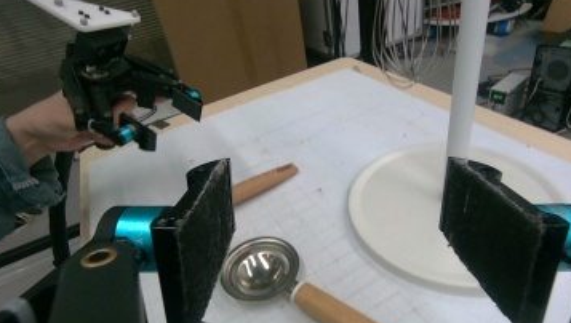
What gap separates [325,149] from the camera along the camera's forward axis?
0.480 metres

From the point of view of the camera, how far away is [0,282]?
1289 mm

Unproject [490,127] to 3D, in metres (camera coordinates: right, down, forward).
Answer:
(0.282, -0.047, 0.464)

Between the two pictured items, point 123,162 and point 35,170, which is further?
point 123,162

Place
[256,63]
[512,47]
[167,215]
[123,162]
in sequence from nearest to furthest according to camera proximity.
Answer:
[167,215]
[123,162]
[256,63]
[512,47]

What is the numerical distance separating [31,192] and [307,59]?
2337mm

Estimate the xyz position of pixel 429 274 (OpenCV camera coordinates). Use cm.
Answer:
(11.9, 9.3, 28.0)

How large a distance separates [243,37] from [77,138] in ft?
5.481

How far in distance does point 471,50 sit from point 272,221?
24.8 cm

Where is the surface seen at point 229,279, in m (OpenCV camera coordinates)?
(-0.050, 0.105, 0.310)

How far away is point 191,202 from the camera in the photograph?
0.079m

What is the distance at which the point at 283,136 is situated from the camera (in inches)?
20.88

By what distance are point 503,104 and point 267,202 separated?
4.958ft

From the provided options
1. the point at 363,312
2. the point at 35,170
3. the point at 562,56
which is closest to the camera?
the point at 363,312

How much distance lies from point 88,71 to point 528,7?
3.083 meters

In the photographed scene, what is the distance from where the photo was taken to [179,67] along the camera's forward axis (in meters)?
1.894

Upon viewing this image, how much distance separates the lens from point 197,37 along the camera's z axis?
1.853 metres

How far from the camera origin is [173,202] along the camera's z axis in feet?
1.457

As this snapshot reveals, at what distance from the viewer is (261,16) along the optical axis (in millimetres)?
1922

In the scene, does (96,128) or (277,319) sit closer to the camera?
(277,319)

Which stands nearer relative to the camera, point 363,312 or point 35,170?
point 363,312

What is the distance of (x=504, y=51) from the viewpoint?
221.3 cm

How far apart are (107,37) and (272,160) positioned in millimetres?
237
